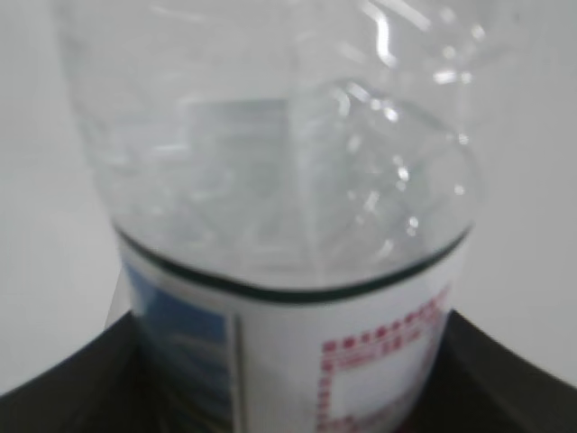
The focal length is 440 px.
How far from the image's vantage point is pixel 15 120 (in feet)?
1.205

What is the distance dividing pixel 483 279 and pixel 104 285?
37.8 centimetres

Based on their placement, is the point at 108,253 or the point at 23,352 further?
the point at 108,253

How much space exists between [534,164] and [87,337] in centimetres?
44.5

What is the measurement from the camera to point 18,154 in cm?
37.0

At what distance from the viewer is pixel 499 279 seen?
1.123ft

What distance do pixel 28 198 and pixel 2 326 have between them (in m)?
0.105

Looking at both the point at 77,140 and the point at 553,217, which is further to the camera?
the point at 77,140

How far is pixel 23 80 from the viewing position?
1.234 ft

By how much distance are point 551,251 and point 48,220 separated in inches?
16.57

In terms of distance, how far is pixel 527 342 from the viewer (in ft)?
1.067

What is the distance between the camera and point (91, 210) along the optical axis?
46.1 centimetres

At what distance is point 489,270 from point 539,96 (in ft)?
0.475

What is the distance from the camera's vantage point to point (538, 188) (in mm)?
347

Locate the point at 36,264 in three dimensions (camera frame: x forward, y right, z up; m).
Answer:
(0.388, -0.221, -0.056)

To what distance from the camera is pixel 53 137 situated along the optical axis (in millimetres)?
410

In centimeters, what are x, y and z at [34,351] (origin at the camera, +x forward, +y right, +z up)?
(38.6, -22.2, -13.1)

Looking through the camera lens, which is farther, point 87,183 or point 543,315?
point 87,183

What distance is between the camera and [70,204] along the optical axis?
0.431 m

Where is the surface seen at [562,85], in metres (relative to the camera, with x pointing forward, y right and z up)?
(0.350, 0.213, 0.090)
